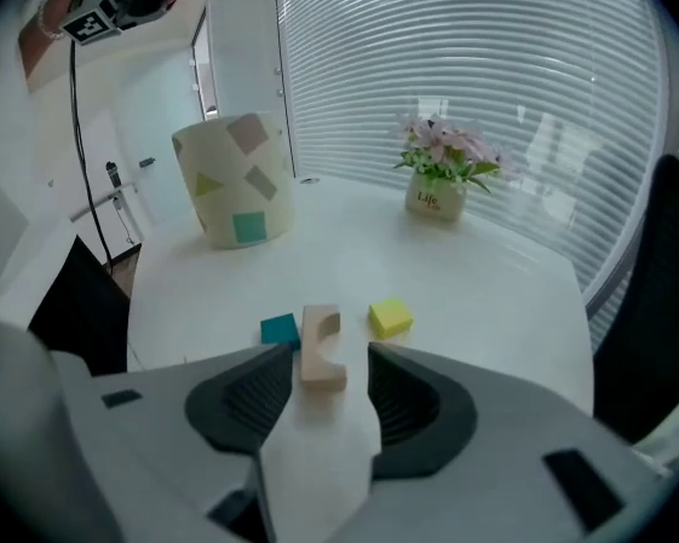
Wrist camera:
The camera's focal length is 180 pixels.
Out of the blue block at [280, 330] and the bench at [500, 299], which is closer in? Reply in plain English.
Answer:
The blue block is closer.
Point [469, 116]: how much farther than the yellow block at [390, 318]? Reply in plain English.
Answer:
by 9.7 cm
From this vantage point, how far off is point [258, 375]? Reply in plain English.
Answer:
Maybe 6.5 cm.
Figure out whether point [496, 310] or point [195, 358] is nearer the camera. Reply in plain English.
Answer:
The nearer one is point [195, 358].
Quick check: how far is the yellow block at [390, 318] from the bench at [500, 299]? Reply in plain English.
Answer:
Estimated: 14.7 cm.
